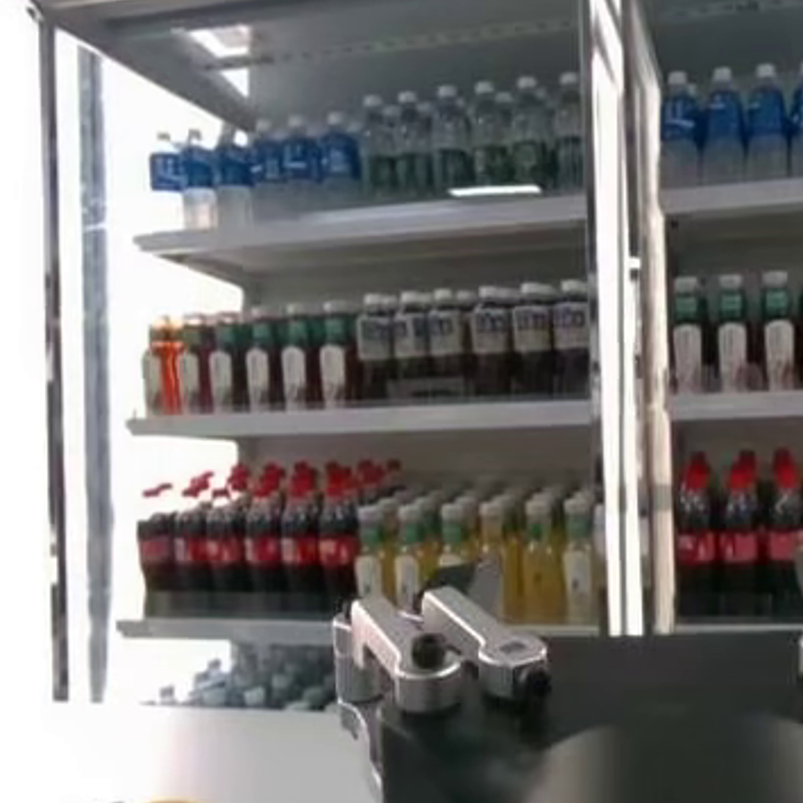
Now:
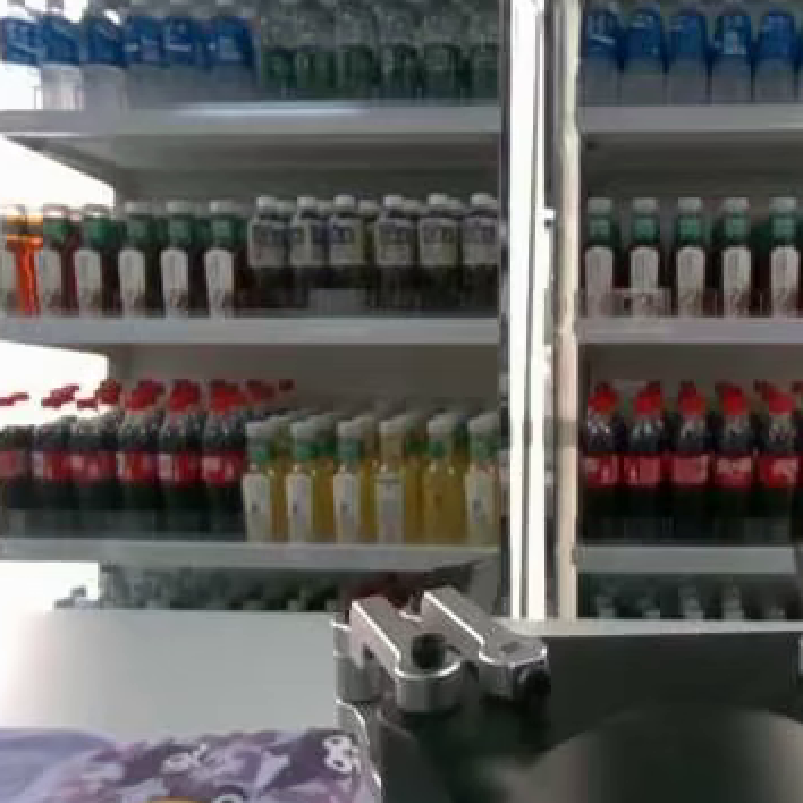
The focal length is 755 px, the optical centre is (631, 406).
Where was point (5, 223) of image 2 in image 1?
[153, 332]
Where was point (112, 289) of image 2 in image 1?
[241, 386]
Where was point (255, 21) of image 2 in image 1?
[361, 134]
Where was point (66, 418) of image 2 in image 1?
[203, 505]
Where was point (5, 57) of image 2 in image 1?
[155, 187]
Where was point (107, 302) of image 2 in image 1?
[237, 399]
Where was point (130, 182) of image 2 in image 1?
[257, 288]
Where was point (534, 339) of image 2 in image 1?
[626, 417]
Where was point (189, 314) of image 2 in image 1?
[307, 406]
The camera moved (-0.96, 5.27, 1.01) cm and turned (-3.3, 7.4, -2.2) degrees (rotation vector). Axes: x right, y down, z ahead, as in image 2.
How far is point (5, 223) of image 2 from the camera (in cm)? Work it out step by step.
Match in image 1: (153, 332)
Lens distortion: small
Without the rotation = (153, 332) rotated by (3.3, -7.4, 2.2) degrees = (3, 256)
Disparity in y = 256 − 223 = 33 px
Pixels from centre = 256 − 406 = -150 px
Depth = (focal length × move down − pixels from centre × move ahead) / disparity = (755 × 5.27 − (-150) × 1.01) / 33 = (3978.85 − (-151.5)) / 33 = 4130.35 / 33 = 125.2 cm
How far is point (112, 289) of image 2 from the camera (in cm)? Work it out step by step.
Match in image 1: (241, 386)
Lens distortion: small
Without the rotation = (241, 386) rotated by (3.3, -7.4, 2.2) degrees = (108, 321)
Disparity in y = 321 − 289 = 32 px
Pixels from centre = 321 − 406 = -85 px
Depth = (focal length × move down − pixels from centre × move ahead) / disparity = (755 × 5.27 − (-85) × 1.01) / 32 = (3978.85 − (-85.85)) / 32 = 4064.7 / 32 = 127.0 cm
